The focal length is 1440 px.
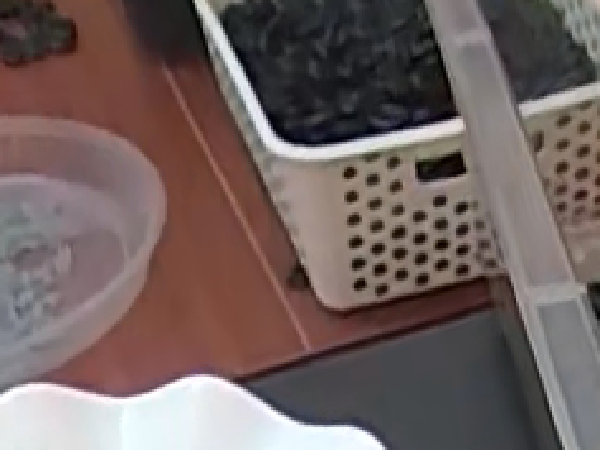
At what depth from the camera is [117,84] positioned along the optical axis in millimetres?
1072

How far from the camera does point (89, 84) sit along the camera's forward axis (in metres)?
1.07

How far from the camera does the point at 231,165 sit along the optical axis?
887mm

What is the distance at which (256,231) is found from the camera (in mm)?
893

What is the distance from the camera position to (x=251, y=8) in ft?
3.21

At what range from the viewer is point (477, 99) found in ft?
0.88

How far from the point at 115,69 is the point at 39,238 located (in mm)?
246

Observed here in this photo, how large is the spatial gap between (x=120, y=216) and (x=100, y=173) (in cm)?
3.6

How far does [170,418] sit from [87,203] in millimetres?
511

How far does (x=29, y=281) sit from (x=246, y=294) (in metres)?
0.15

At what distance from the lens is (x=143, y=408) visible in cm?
38.1

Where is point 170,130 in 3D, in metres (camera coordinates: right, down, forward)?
(-0.092, -0.068, 1.050)

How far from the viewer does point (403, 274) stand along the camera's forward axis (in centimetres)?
76.1

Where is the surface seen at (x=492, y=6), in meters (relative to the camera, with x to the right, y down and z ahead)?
(0.114, -0.129, 0.849)

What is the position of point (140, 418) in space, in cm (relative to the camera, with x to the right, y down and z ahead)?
(-4.1, 5.1, 37.8)

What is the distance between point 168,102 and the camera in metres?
1.06
